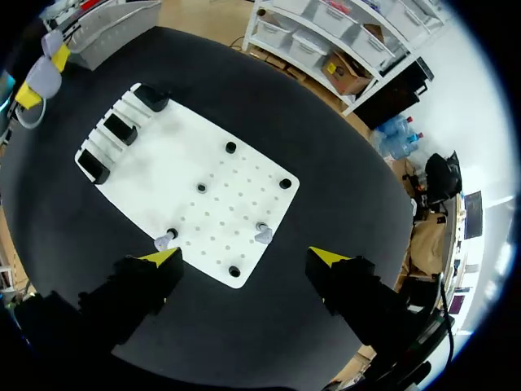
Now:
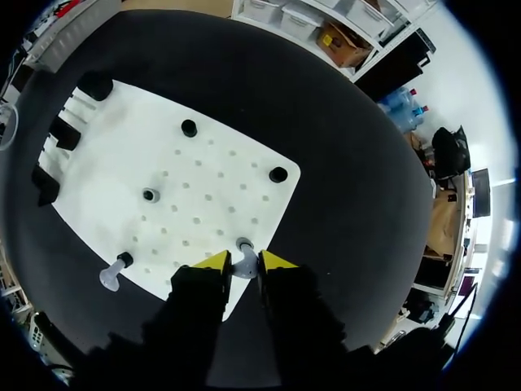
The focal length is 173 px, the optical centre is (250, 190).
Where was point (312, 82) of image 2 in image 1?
[312, 120]
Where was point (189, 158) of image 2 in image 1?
[229, 167]
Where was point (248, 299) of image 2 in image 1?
[259, 270]
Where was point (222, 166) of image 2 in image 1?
[250, 175]
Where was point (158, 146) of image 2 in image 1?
[207, 156]
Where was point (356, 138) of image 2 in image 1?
[342, 162]
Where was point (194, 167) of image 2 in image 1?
[232, 173]
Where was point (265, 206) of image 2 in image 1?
[276, 203]
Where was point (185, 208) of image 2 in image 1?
[224, 199]
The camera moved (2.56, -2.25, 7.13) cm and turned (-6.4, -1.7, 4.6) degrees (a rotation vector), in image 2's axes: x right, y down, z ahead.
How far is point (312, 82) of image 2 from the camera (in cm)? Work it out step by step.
In image 1: (312, 120)
Lens distortion: too large to triangulate
Estimated depth ≈ 16.8 cm
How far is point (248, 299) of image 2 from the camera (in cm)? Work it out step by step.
In image 1: (259, 270)
Lens distortion: too large to triangulate
Estimated depth ≈ 13.1 cm
